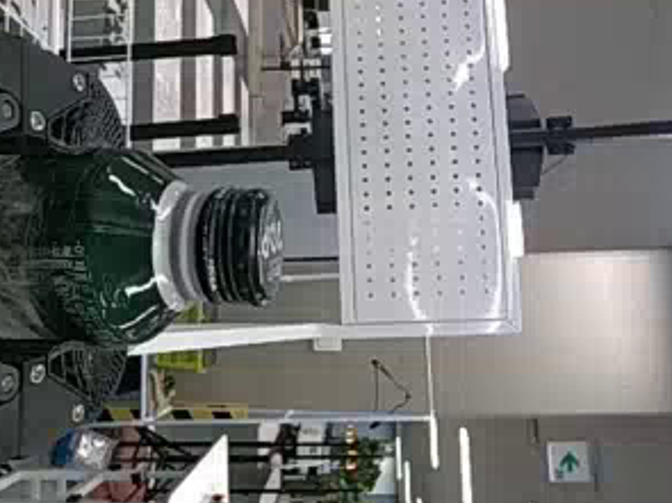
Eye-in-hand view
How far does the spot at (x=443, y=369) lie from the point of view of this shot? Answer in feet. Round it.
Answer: 7
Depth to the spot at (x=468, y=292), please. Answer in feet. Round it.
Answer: 2
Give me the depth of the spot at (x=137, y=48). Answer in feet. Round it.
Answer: 6
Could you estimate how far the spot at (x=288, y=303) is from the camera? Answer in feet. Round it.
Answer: 7
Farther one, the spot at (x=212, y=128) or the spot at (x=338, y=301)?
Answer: spot at (x=338, y=301)
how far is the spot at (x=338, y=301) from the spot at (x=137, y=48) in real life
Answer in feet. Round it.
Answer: 4
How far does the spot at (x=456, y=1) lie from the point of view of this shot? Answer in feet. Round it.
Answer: 2
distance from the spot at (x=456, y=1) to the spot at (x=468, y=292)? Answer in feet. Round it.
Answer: 1
